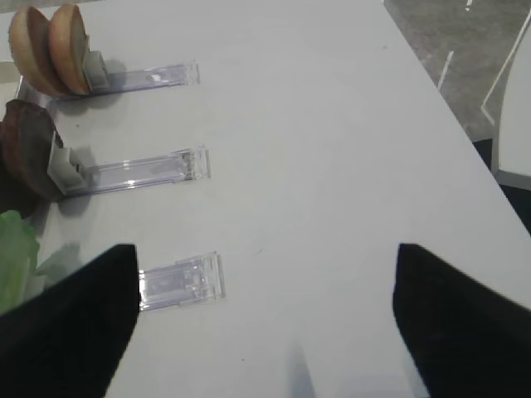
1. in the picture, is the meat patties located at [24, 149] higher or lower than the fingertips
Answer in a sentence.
In the picture, the meat patties located at [24, 149] appears higher than the fingertips.
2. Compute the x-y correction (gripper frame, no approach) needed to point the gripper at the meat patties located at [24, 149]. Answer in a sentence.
It's 19.5cm to the left and 2.6cm down.
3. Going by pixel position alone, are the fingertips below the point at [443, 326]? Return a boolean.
False.
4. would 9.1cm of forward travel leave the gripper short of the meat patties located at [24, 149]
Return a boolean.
true
